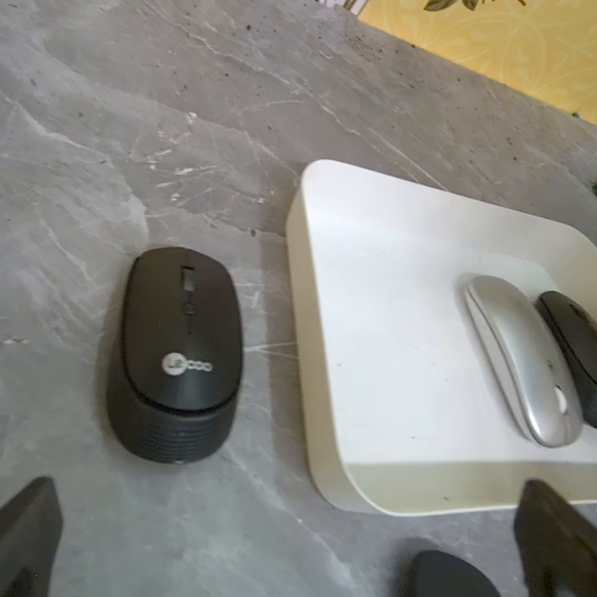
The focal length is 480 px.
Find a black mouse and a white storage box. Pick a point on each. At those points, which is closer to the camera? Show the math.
Black mouse: at (179, 344), depth ≈ 20.8 cm
White storage box: at (417, 445), depth ≈ 26.9 cm
Comparison: 20.8 < 26.9
Closer: black mouse
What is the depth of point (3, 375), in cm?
20.1
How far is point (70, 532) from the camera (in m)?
0.182
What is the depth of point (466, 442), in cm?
28.4
